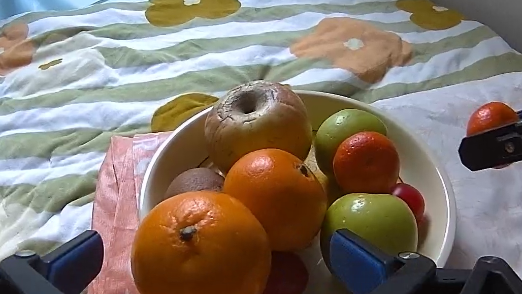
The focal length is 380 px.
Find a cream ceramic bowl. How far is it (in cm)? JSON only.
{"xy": [440, 202], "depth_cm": 20.6}
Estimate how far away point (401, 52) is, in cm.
77.2
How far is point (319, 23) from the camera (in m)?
0.883
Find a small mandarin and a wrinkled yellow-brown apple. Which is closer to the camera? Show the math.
Small mandarin: at (366, 162), depth ≈ 19.7 cm
Wrinkled yellow-brown apple: at (257, 126), depth ≈ 22.5 cm
Compare the depths: 19.7 < 22.5
Closer to the camera: small mandarin
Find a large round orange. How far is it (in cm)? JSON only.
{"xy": [201, 258], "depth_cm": 13.8}
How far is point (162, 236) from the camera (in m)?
0.144
